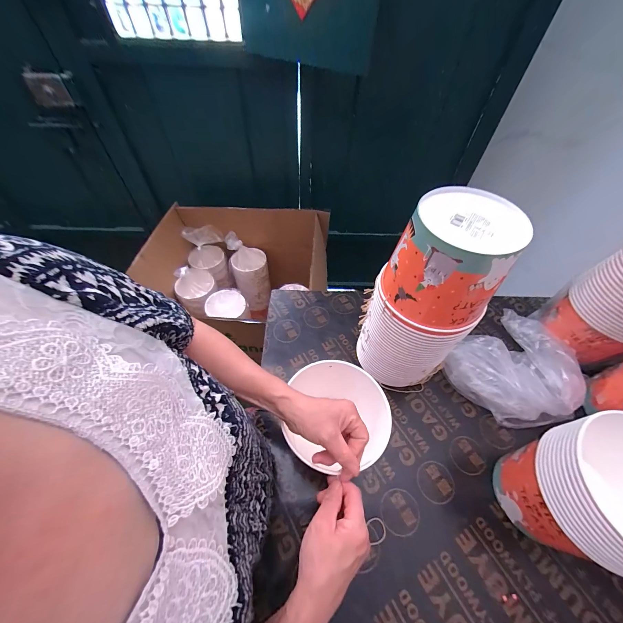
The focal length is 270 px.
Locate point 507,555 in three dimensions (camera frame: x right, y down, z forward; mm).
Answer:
(302, 375, 412)

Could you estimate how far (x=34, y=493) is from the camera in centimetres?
13.8

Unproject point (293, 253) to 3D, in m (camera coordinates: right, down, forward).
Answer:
(-0.101, -0.320, 1.469)

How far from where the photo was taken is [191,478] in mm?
202

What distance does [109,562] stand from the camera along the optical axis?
0.503ft

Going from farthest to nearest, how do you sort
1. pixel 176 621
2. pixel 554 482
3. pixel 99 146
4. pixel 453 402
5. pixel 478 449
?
pixel 99 146
pixel 453 402
pixel 478 449
pixel 554 482
pixel 176 621

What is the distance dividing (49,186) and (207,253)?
813 mm

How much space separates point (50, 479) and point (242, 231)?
131.1cm

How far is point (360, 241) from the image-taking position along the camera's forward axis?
1515mm

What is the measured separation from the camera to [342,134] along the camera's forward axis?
1069 millimetres

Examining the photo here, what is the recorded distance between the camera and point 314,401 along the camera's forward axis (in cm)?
35.2

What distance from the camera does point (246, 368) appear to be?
37.7 centimetres

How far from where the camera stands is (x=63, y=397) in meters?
0.160

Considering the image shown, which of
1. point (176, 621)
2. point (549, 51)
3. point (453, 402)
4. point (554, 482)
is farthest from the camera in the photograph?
point (549, 51)

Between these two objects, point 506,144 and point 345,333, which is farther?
point 506,144

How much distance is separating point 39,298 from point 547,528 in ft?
2.001

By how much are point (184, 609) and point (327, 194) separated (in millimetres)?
1334

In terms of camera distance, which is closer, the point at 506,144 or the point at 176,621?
the point at 176,621

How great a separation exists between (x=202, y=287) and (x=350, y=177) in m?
0.826

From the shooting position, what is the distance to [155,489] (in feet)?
0.606

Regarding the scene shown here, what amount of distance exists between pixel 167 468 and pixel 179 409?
0.044 meters

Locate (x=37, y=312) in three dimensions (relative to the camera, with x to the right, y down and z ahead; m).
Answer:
(-0.177, 0.000, 0.174)

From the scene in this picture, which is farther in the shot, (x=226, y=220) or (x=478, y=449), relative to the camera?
(x=226, y=220)
